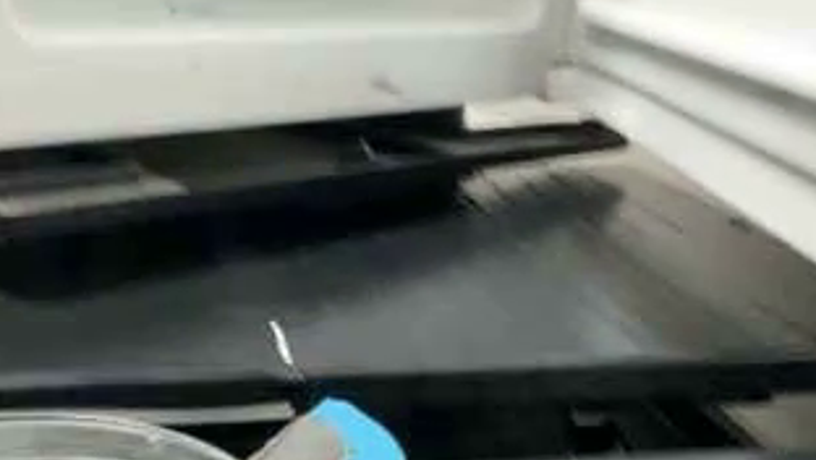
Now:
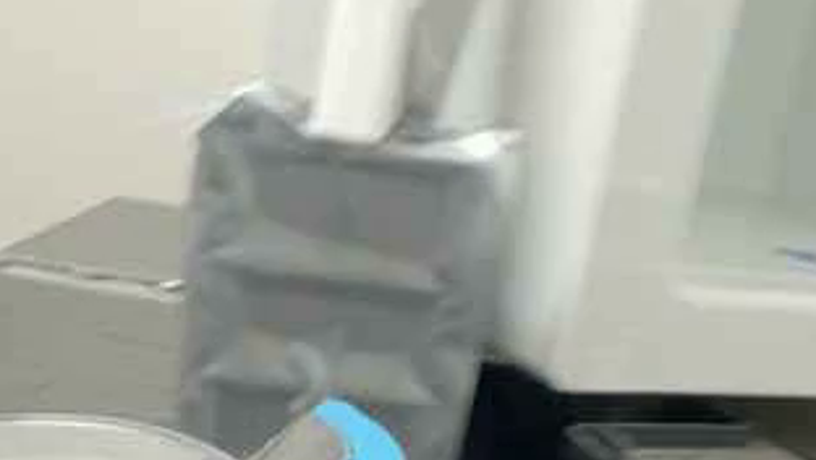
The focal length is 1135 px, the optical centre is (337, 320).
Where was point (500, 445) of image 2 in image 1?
out of view
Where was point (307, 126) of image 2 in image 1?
out of view
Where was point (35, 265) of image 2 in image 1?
out of view
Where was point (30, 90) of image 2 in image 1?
out of view
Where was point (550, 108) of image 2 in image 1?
out of view
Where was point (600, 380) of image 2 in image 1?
out of view
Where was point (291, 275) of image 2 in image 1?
out of view
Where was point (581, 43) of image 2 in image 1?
out of view
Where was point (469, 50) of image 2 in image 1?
out of view
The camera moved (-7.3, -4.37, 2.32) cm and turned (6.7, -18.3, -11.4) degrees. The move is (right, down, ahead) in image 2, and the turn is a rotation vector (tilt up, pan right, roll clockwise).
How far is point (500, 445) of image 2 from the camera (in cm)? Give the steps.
Match in image 1: out of view, so can't triangulate
Depth by eye ≈ 41.5 cm
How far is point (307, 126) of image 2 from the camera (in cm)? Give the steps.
Match in image 1: out of view, so can't triangulate
Depth by eye ≈ 33.0 cm
